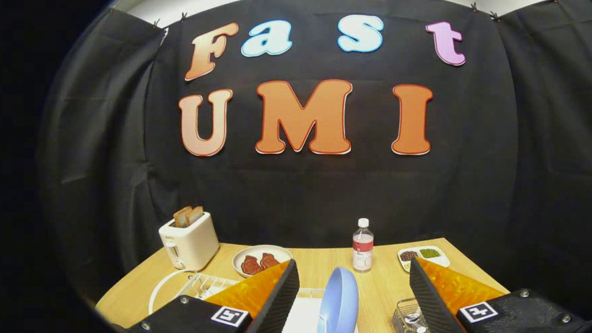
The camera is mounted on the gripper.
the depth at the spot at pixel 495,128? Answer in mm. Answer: 581
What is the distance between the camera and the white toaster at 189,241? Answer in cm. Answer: 54.9
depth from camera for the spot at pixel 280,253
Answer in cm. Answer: 66.9
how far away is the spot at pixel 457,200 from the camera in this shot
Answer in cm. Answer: 67.8
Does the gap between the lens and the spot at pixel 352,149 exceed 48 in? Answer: No
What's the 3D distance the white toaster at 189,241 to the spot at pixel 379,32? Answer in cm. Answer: 105.0
